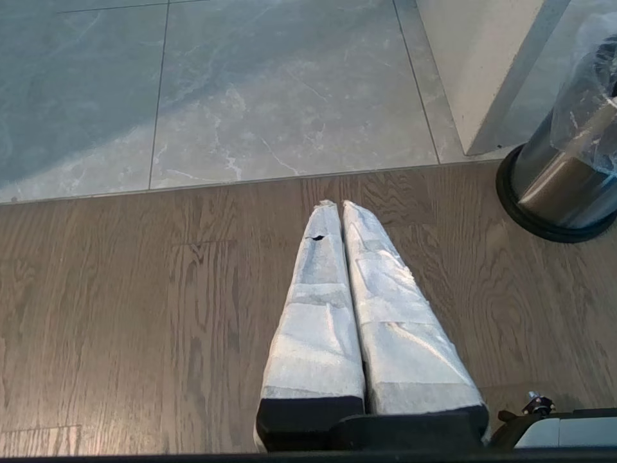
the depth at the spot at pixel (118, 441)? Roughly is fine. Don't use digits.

twenty-six inches

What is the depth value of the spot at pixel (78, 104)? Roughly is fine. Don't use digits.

thirty-eight inches

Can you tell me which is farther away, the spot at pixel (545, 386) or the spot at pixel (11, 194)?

the spot at pixel (11, 194)

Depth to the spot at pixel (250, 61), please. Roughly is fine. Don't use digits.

forty-one inches

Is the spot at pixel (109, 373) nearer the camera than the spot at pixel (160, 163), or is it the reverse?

the spot at pixel (109, 373)

